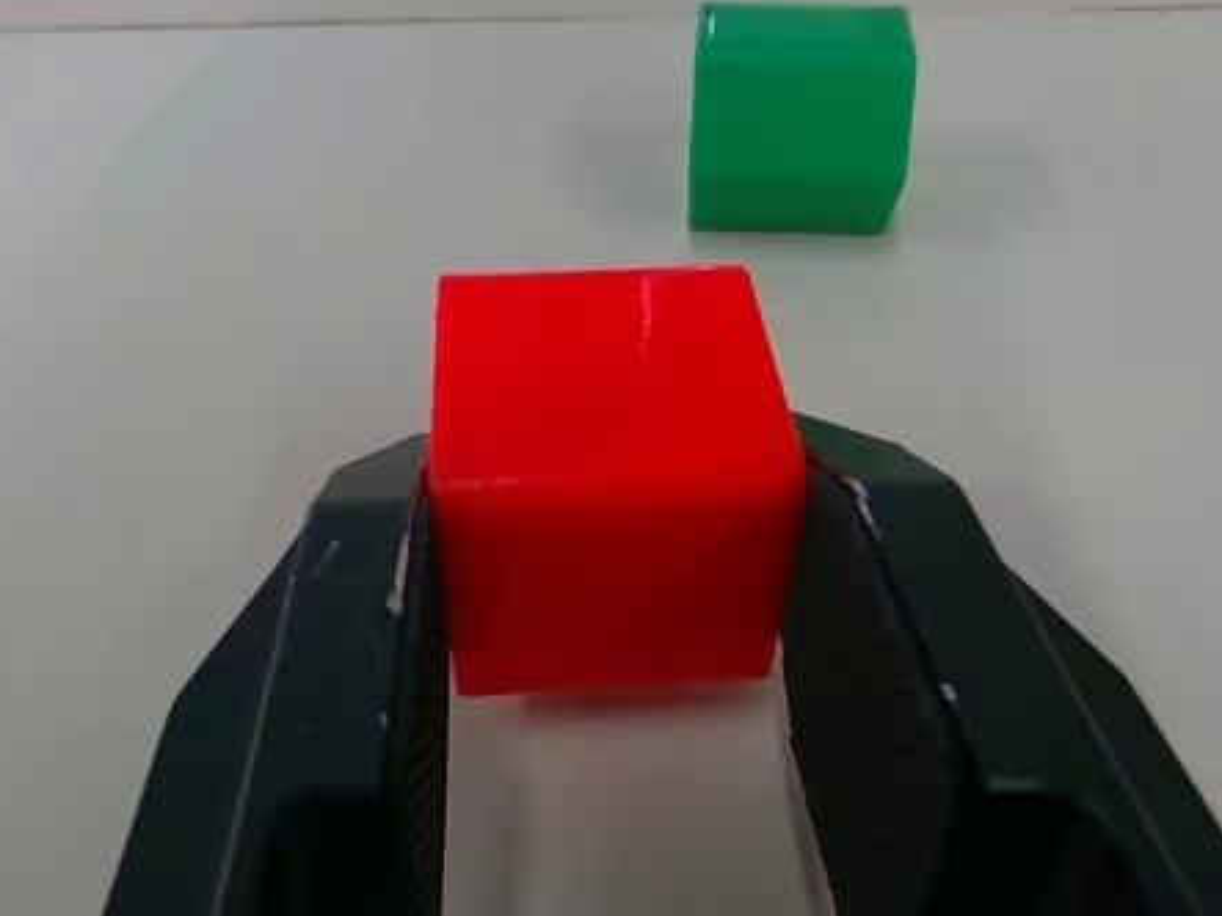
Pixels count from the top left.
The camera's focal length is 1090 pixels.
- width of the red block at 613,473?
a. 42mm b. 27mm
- b. 27mm
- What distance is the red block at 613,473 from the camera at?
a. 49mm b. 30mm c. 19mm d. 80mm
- d. 80mm
